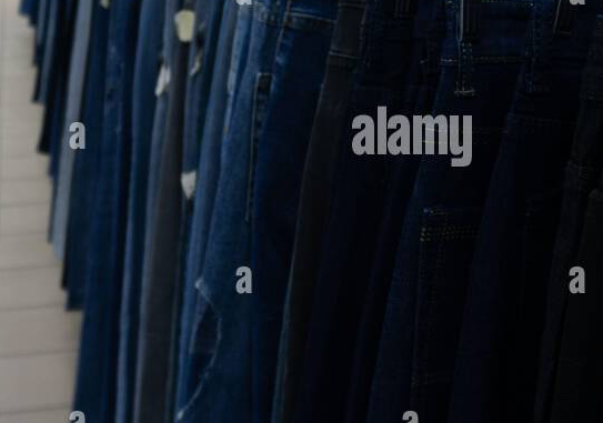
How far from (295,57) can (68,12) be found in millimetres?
2573

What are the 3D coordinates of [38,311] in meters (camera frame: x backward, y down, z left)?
(-4.02, 0.36, 0.93)

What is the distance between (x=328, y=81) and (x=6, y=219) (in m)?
3.87

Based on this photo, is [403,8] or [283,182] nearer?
[403,8]

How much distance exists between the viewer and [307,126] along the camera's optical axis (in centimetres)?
143

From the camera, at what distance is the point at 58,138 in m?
4.11

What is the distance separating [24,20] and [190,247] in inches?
312

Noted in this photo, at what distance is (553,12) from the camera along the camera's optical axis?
3.32 ft

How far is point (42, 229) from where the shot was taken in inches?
189

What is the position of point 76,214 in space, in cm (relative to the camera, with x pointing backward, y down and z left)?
(-329, 1, 66)

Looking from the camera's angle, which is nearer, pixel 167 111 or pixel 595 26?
pixel 595 26

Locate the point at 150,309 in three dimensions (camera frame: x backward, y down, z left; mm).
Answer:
(-2078, 182, 279)

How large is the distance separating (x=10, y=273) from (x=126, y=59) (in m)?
1.97

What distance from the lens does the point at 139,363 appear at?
215 centimetres

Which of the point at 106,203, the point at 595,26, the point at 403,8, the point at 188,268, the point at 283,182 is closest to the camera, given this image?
the point at 595,26

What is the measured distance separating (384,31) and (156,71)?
116 centimetres

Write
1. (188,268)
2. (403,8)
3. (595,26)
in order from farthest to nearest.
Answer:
(188,268) → (403,8) → (595,26)

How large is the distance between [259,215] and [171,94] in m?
0.56

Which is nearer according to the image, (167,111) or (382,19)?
(382,19)

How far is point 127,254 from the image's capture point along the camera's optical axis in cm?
234

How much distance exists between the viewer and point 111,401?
2.57 metres

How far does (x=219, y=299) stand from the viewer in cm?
159

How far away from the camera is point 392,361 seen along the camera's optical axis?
3.74ft
